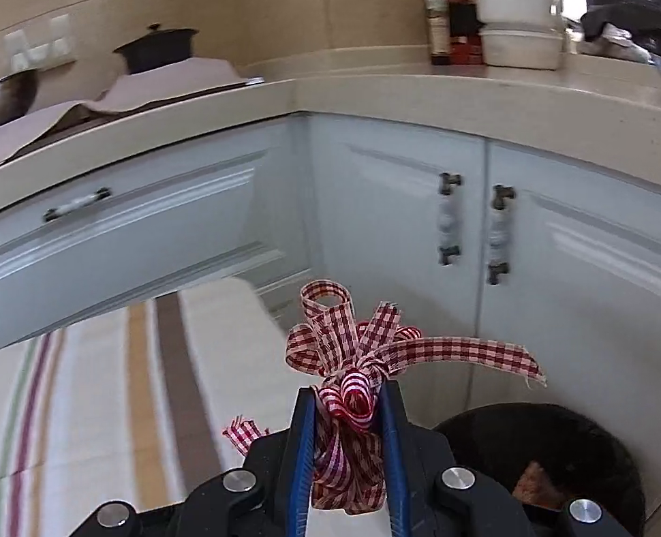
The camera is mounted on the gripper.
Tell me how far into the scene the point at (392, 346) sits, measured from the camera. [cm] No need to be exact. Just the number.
14
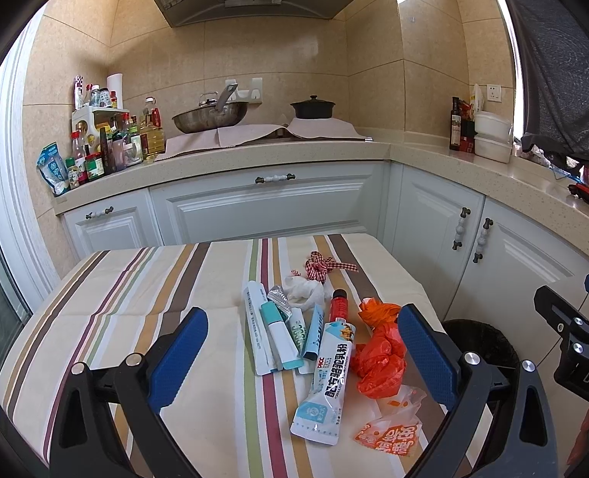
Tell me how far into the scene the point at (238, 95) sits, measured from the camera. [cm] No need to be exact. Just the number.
96
